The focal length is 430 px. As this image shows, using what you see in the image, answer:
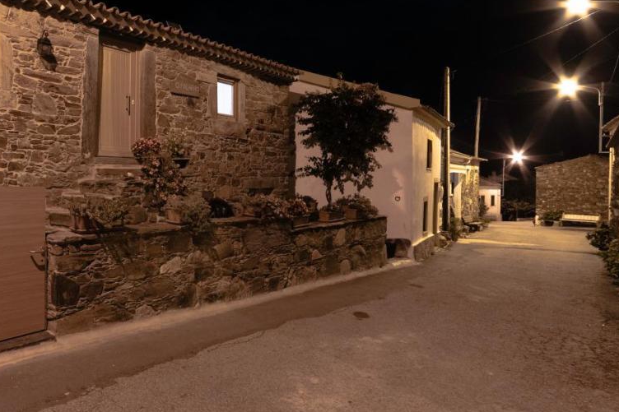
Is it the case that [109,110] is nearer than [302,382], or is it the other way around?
[302,382]

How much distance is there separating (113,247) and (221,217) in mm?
2809

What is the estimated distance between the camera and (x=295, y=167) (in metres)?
12.7

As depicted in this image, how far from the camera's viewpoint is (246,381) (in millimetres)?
4920

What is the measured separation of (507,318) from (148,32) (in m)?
8.58

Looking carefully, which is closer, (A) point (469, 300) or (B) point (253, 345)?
(B) point (253, 345)

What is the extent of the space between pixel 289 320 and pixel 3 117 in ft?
19.1

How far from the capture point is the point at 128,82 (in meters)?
8.24

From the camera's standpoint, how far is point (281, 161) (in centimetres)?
1205

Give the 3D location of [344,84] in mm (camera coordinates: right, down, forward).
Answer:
(825, -3383, 12458)

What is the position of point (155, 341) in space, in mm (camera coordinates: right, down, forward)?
(-2261, 1971, 5916)

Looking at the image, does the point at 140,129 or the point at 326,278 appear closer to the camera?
the point at 140,129

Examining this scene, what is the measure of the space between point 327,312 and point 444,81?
16.3m

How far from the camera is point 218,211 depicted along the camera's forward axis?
881cm

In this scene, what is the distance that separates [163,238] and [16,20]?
4371 mm

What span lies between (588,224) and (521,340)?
1045 inches

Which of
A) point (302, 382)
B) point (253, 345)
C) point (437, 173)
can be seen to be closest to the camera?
point (302, 382)

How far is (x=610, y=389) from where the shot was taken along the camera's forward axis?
567 cm

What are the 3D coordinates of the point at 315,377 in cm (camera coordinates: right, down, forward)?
(2, 204, 522)

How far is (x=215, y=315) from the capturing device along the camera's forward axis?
7.37 metres

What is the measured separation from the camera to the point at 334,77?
536 inches

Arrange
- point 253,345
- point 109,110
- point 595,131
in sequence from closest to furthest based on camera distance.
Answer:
point 253,345, point 109,110, point 595,131

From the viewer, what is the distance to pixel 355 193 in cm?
1386
